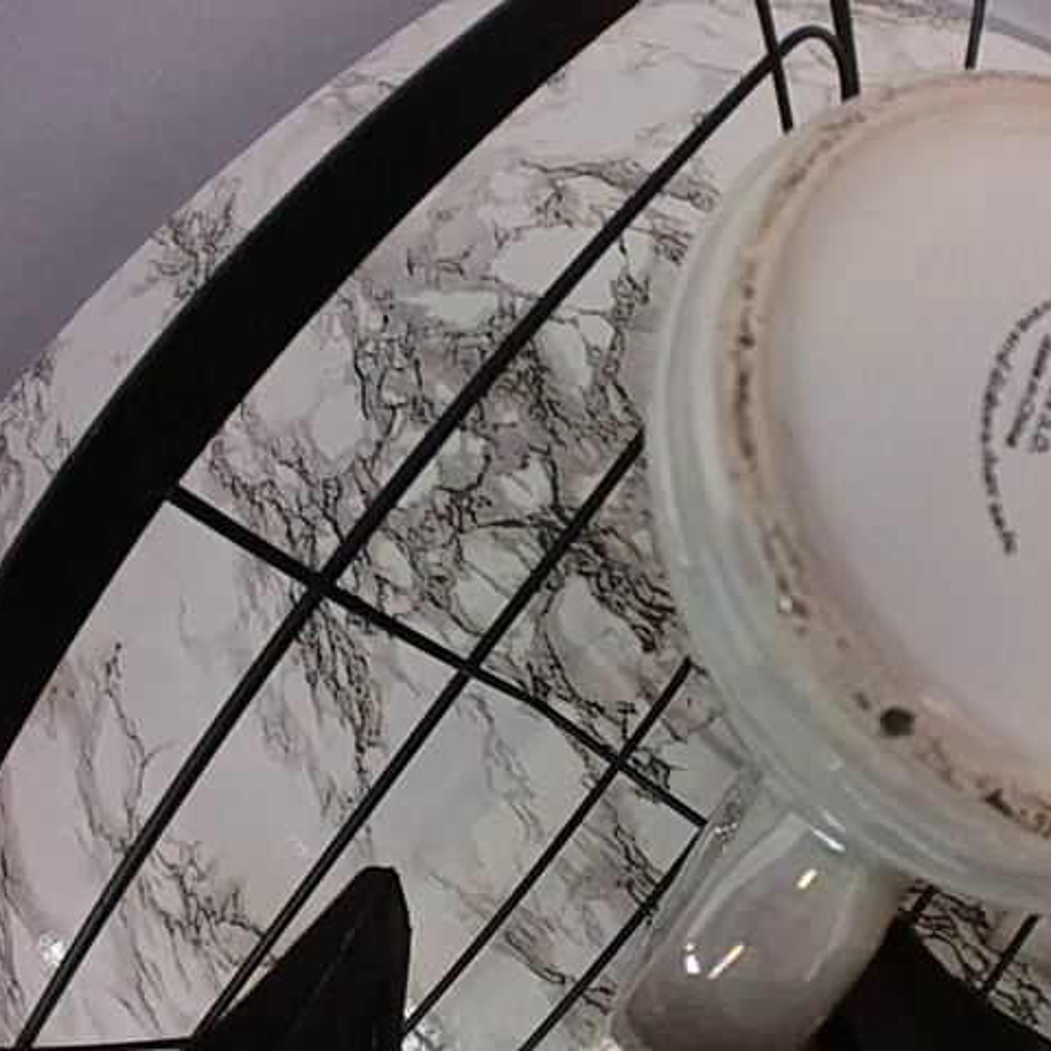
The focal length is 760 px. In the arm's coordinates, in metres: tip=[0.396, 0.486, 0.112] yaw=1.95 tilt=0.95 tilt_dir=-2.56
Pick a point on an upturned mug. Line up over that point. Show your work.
Upturned mug: at (995, 439)
Where the gripper would land: (694, 880)
Gap right in the picture: about 0.046 m
Gap up in the picture: about 0.034 m
Picture right, in the arm's axes = (cos(yaw), sin(yaw)) = (cos(1.95), sin(1.95)) = (-0.370, 0.929)
Picture up, in the arm's axes = (-sin(yaw), cos(yaw)) = (-0.929, -0.370)
Move = gap right * picture right + gap up * picture up = 0.046 * (-0.370, 0.929) + 0.034 * (-0.929, -0.370) = (-0.049, 0.030) m
Goal = tip + move = (0.396, 0.486) + (-0.049, 0.030) = (0.347, 0.516) m
Length of the move = sqrt((-0.049)^2 + 0.030^2) = 0.057 m
Already lined up (within 0.02 m)? 0.057 >= 0.02, so no
